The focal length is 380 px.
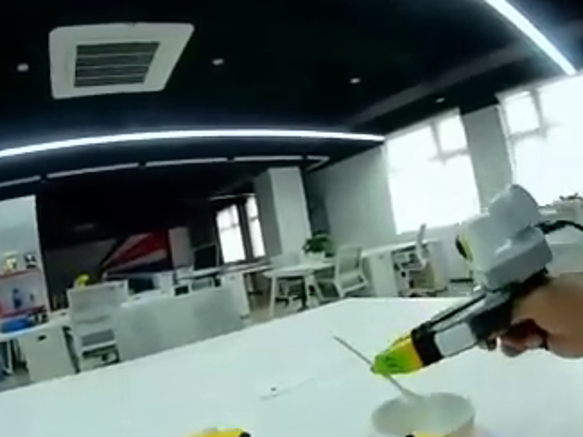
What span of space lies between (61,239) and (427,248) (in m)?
5.112

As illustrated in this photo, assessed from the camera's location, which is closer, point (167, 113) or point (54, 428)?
point (54, 428)

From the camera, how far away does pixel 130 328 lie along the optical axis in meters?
1.110

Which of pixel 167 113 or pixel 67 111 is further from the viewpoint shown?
pixel 167 113

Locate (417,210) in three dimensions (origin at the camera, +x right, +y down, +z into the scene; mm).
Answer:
(1947, -150, 5697)

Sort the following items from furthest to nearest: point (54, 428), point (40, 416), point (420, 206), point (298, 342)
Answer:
1. point (420, 206)
2. point (298, 342)
3. point (40, 416)
4. point (54, 428)

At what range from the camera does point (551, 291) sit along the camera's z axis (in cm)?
24.9

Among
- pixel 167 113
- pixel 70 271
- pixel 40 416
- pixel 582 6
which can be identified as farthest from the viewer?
pixel 70 271

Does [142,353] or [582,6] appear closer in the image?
[142,353]

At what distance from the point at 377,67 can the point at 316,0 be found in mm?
1395

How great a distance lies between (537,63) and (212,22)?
3.710 metres

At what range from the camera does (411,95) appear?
443.2 cm

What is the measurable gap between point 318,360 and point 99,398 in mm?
491

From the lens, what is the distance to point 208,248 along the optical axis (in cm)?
359.8

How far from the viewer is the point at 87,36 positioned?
1882 mm

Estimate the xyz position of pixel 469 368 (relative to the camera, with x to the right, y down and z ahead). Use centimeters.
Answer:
(28.6, 23.7, 52.9)

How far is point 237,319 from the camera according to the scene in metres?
1.299

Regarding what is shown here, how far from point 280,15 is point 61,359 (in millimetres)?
3091

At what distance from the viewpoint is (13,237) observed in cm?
318.5

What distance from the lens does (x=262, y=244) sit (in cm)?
626.6

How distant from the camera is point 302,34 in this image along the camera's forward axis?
2803 millimetres

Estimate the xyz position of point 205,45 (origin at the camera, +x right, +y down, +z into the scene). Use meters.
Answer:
(-0.670, -1.341, 2.658)

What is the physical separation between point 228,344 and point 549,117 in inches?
185.98
